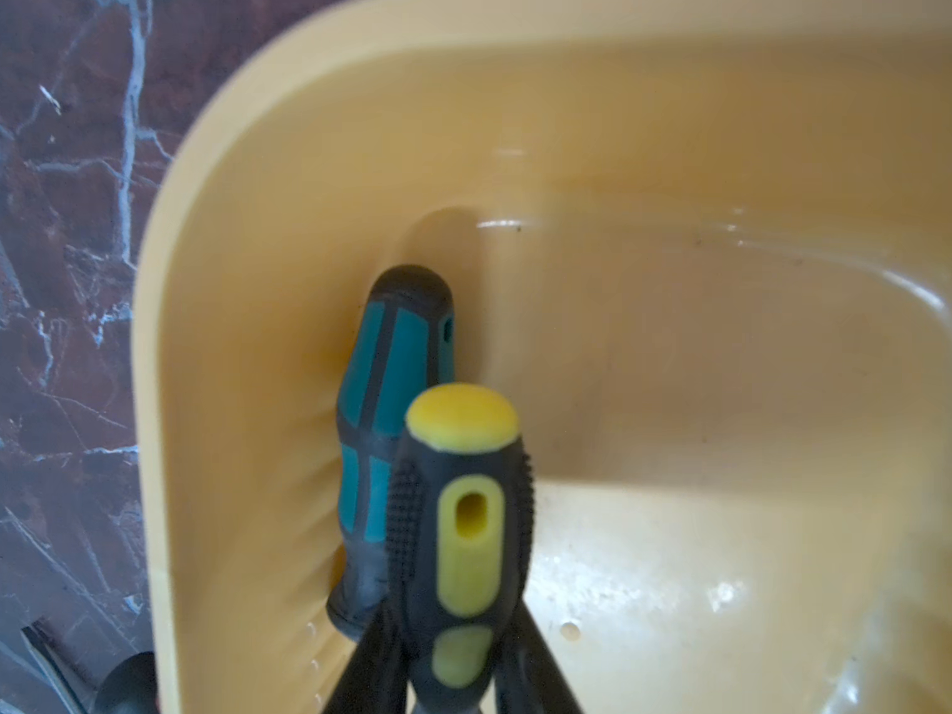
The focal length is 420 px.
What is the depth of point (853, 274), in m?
0.08
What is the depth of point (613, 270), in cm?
9.9
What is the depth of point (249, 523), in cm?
9.5
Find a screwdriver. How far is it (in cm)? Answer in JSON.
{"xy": [401, 359], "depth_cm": 9.5}
